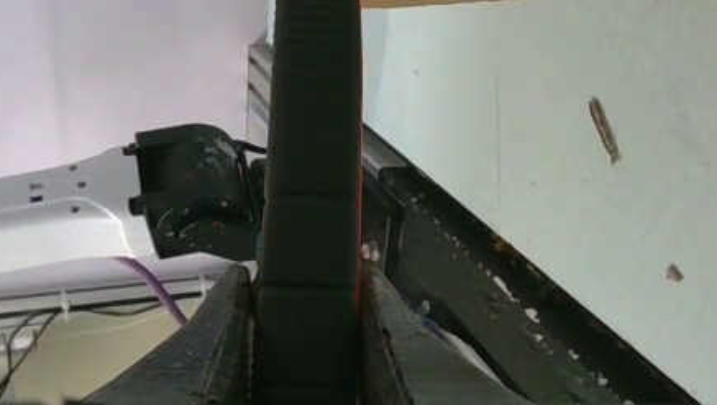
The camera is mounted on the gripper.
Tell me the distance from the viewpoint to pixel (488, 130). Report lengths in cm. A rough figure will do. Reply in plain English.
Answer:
From where the picture was taken, pixel (488, 130) is about 35 cm away.
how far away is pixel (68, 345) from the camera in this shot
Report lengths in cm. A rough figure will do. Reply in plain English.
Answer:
Pixel (68, 345) sits 82 cm from the camera.
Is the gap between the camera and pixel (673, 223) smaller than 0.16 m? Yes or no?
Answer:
No
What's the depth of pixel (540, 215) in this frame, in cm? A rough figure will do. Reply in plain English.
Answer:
The depth of pixel (540, 215) is 32 cm.
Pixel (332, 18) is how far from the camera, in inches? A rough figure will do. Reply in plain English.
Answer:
Pixel (332, 18) lies at roughly 5 in from the camera.
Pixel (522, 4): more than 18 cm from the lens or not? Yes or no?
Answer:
Yes
